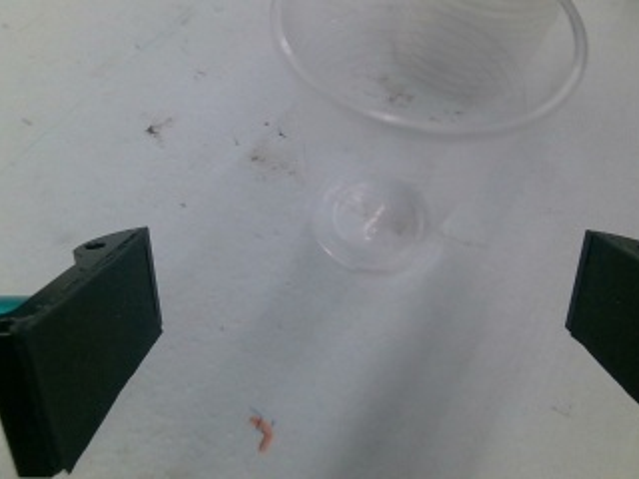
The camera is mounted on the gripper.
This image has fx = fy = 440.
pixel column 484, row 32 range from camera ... 181 millimeters.
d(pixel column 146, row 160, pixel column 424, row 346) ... 139 millimeters.
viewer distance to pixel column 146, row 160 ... 190 millimeters.
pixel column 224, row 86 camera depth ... 211 millimeters.
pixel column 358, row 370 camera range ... 152 millimeters.
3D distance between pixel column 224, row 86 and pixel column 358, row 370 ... 147 millimeters.
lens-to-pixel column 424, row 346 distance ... 156 millimeters.
